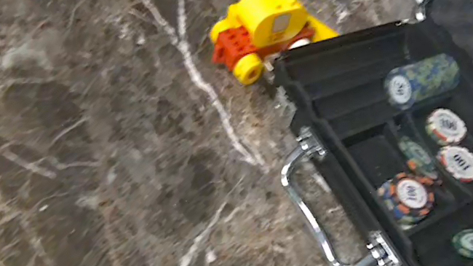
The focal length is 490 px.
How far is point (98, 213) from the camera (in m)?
0.367
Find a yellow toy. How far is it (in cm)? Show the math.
Location: (265, 24)
Opposite edges: (213, 58), (303, 8)
Span in pixels = √((303 − 213)² + (58 − 8)²) = 103 px
Real span ≈ 9.6 cm
Depth = focal length × real span / span in pixels = 490 × 9.6 / 103 = 45.7 cm
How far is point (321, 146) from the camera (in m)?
0.414
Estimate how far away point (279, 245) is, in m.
0.392
